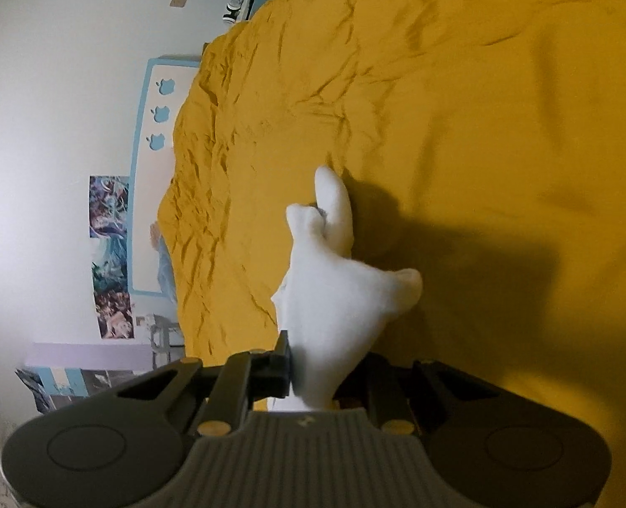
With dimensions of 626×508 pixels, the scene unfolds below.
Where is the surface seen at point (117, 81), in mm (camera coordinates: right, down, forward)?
(-1141, -1031, 1367)

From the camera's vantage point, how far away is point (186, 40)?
1.40 m

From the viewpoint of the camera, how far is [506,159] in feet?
0.43

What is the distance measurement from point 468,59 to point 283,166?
1.120 feet

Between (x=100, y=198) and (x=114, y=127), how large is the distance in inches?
18.84

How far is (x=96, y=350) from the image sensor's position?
6.665 ft

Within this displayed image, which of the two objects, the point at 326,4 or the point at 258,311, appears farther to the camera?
the point at 258,311

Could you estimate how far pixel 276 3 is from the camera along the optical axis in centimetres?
62.4

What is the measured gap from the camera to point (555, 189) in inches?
4.13

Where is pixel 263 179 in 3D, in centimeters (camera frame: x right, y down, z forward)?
(-9.1, -13.9, 56.8)

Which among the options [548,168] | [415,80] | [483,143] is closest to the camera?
[548,168]

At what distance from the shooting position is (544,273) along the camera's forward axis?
0.11 metres

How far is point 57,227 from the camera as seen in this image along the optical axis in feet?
5.29

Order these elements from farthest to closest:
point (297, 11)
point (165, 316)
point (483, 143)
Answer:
point (165, 316) → point (297, 11) → point (483, 143)

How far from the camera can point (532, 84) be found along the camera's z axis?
0.364ft

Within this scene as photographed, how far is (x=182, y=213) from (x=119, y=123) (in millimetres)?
781

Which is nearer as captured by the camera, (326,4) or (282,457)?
(282,457)

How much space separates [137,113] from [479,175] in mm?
1941

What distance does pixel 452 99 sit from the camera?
16.7cm

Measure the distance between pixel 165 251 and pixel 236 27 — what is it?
1220 millimetres

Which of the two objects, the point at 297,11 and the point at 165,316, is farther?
the point at 165,316

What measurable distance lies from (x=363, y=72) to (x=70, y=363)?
2.71m

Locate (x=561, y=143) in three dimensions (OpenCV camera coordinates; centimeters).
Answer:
(11.1, -5.1, 10.0)
